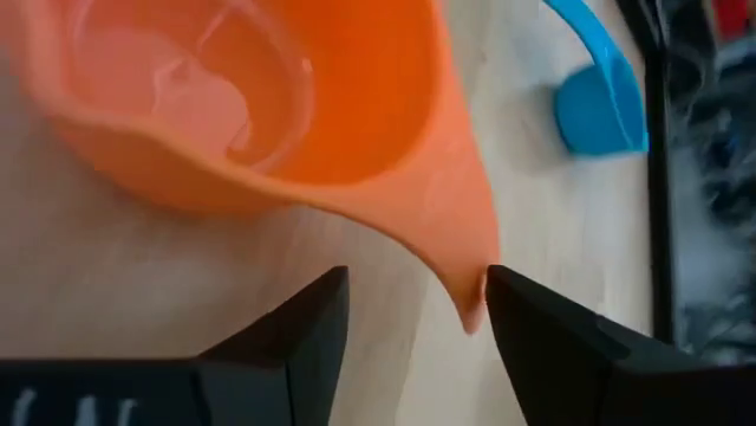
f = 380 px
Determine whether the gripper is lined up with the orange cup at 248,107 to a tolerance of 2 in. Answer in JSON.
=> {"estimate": false}
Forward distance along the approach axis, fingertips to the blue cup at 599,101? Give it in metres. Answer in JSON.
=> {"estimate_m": 0.157}
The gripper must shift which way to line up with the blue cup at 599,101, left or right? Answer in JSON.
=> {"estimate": "right"}
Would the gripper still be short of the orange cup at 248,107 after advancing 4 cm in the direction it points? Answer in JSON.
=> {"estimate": false}
